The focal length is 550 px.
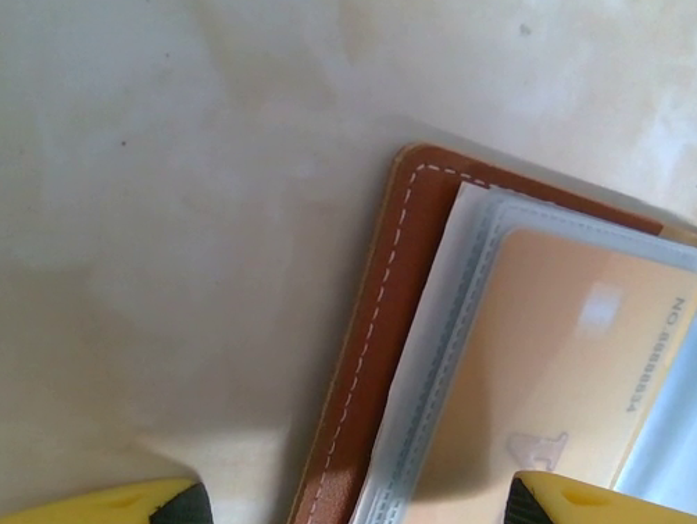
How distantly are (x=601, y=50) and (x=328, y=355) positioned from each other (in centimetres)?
6.7

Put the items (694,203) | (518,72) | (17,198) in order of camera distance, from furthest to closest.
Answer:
(694,203), (518,72), (17,198)

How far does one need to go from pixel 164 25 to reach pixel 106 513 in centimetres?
6.3

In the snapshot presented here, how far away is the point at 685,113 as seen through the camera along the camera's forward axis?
0.103 metres

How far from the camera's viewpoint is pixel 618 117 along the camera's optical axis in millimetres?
97

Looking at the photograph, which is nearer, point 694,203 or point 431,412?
point 431,412

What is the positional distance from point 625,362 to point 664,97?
4.8cm

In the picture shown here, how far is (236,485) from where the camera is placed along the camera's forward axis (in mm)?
90

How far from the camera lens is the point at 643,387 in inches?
4.10

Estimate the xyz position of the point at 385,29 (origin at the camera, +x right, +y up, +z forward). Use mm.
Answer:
(5, 32, 77)

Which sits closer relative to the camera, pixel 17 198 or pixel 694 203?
pixel 17 198

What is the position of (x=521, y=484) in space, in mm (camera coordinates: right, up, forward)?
(27, -35, 83)

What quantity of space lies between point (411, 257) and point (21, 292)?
0.173ft

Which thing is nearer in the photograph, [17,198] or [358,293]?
[17,198]

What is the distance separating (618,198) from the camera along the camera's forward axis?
0.338 feet

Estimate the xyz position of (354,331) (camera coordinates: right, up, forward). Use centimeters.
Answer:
(0.1, -1.1, 8.6)

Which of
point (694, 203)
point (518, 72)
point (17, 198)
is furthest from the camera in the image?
point (694, 203)

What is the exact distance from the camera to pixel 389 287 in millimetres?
82

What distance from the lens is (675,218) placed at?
0.111 m

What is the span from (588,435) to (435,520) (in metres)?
0.034

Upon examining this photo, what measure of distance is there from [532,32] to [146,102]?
0.058 meters

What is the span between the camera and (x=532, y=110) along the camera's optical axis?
9.0cm

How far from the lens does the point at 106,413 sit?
78mm
